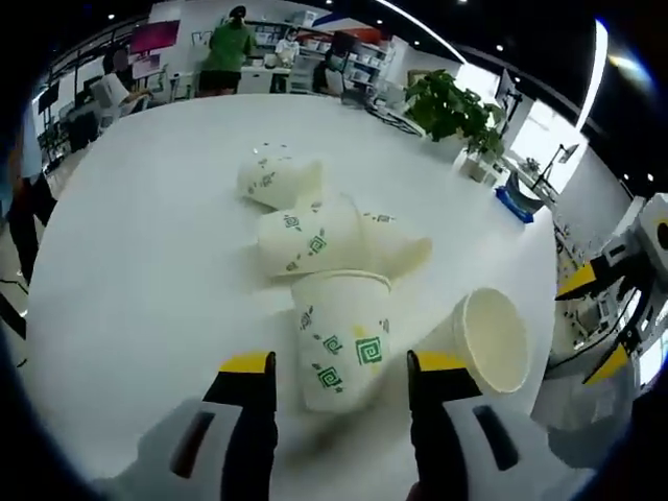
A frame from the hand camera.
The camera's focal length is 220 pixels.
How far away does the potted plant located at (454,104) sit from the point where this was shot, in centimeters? 48
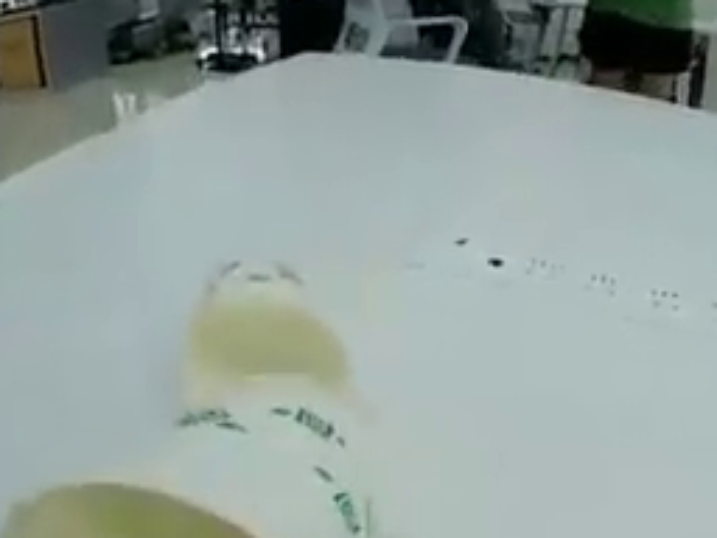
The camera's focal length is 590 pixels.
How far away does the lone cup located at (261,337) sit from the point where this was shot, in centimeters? 25
